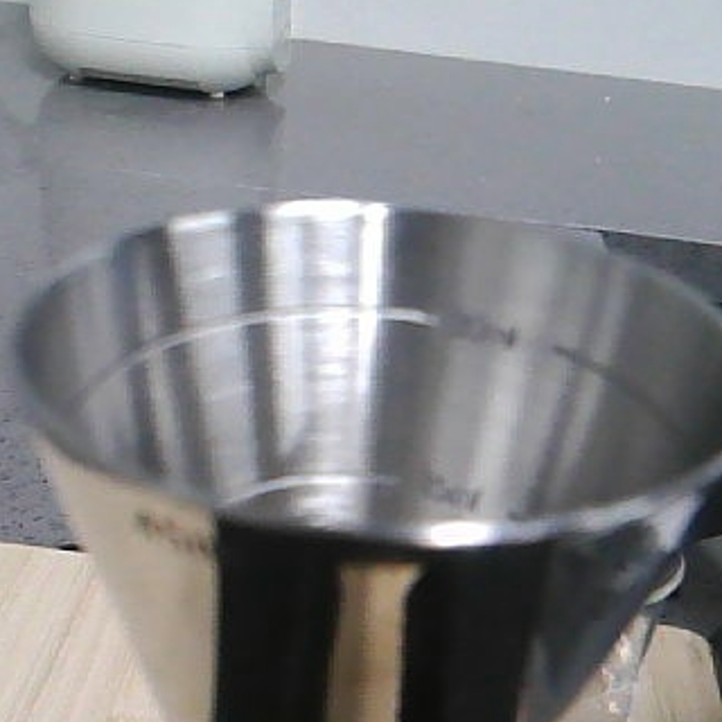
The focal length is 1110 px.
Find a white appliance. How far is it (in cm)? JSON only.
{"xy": [161, 28], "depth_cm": 89.7}
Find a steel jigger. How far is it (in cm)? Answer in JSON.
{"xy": [386, 441], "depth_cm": 10.1}
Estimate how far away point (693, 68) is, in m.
1.238
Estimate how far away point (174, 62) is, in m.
0.912
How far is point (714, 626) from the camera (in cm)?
36.6
